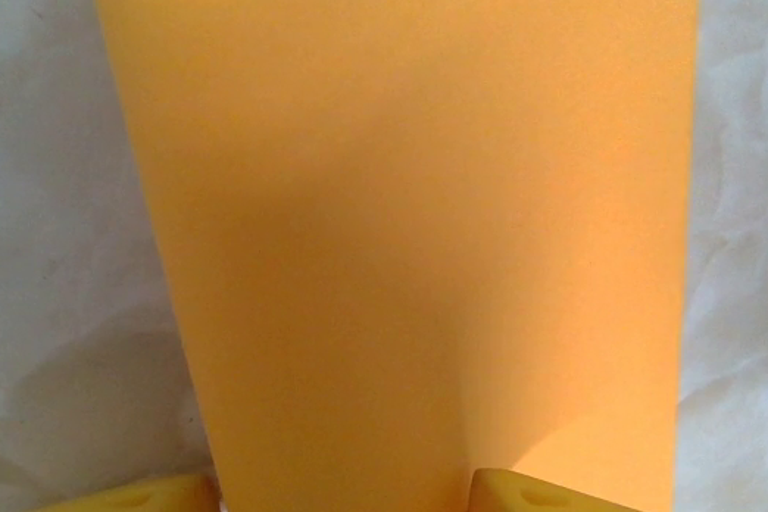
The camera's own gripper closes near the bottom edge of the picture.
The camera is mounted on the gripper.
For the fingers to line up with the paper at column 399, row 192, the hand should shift 0.9 cm to the right.
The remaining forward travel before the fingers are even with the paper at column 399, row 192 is 1.1 cm.
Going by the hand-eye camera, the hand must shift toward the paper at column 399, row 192 up.
